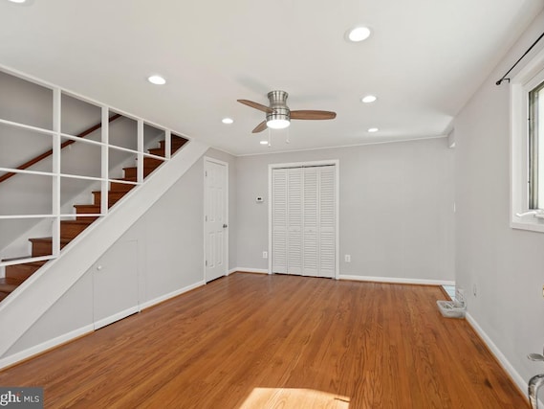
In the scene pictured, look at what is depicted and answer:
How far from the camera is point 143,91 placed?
2.68 m

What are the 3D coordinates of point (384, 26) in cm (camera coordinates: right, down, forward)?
(72, -113, 168)

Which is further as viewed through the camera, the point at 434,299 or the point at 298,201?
the point at 298,201

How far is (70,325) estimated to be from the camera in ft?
9.03

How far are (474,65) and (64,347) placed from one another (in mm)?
4408

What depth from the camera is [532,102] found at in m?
1.80

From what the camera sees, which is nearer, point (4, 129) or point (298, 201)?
point (4, 129)

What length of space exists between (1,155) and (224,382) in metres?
3.20

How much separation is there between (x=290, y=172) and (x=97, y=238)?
3.36 meters

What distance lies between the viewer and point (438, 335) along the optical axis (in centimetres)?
264

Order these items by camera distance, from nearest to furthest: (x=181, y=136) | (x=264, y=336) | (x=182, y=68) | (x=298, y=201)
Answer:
(x=182, y=68) < (x=264, y=336) < (x=181, y=136) < (x=298, y=201)

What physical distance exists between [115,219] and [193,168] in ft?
5.19

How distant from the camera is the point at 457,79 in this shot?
2.35 meters

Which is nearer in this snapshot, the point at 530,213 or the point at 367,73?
the point at 530,213

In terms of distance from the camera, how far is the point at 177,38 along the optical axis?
1852 millimetres

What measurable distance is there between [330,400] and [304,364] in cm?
45

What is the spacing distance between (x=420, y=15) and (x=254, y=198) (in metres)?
4.29

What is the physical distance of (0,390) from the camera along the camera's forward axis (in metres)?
1.99

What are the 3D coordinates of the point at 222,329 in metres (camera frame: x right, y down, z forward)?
(-0.53, 1.34, 2.90)

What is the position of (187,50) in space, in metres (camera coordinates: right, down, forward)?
(-0.61, -1.12, 1.98)

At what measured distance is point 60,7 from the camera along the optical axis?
159 cm

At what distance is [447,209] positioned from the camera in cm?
420

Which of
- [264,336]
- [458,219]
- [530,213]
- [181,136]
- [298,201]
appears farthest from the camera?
[298,201]
